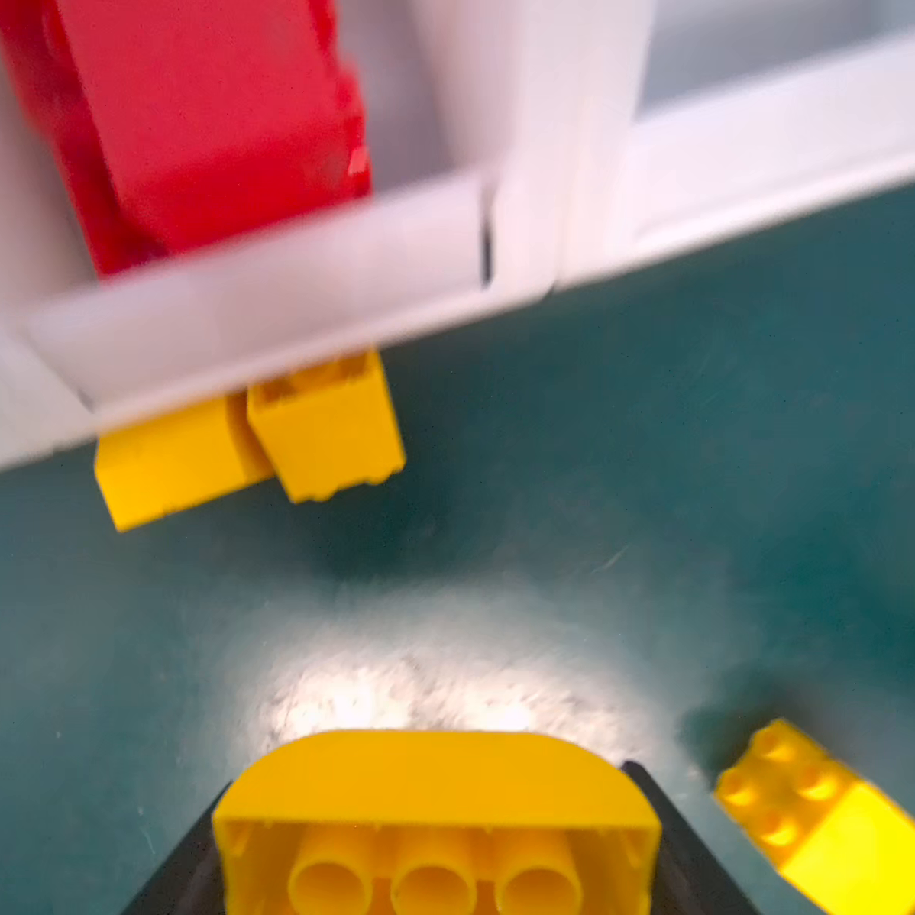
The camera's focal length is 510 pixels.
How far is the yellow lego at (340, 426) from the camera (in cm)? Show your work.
Real span ≈ 3.1 cm
Edge pixels: (264, 450), (392, 410)
Span in the image = √((392 - 264)² + (450 - 410)²) = 134 px
Depth = focal length × real span / span in the image = 510 × 3.1 / 134 = 11.8 cm
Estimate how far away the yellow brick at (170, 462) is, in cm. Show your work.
Real span ≈ 3.5 cm
Edge pixels: (100, 487), (253, 434)
Span in the image = √((253 - 100)² + (487 - 434)²) = 162 px
Depth = focal length × real span / span in the image = 510 × 3.5 / 162 = 11.0 cm
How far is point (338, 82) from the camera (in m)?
0.085
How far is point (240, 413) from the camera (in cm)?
11.8
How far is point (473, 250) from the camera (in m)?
0.100
